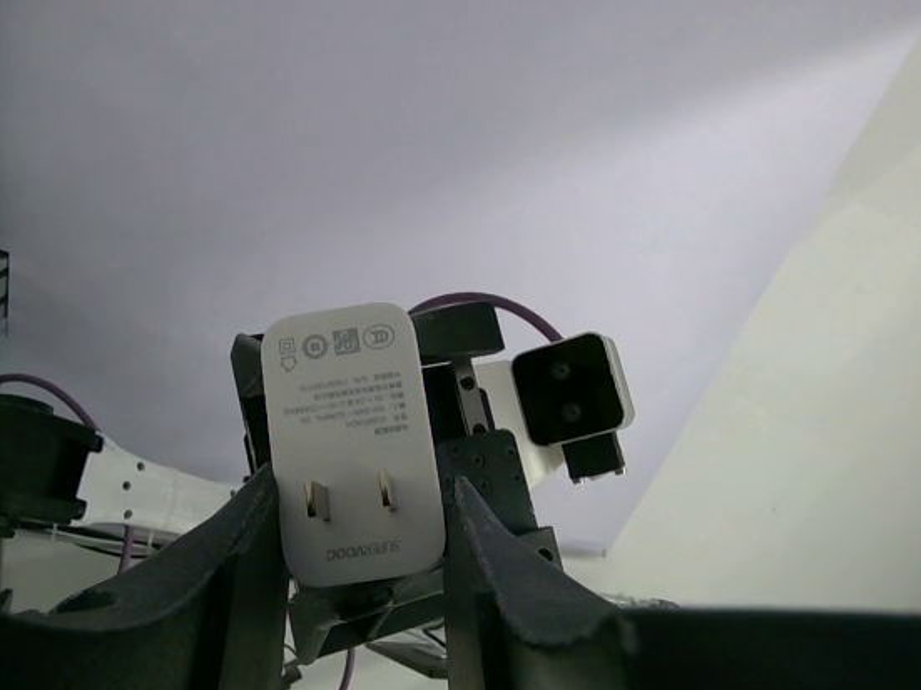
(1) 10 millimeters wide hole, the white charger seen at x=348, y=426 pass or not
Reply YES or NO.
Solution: NO
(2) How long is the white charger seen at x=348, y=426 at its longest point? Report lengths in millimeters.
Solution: It's 54 millimeters long.
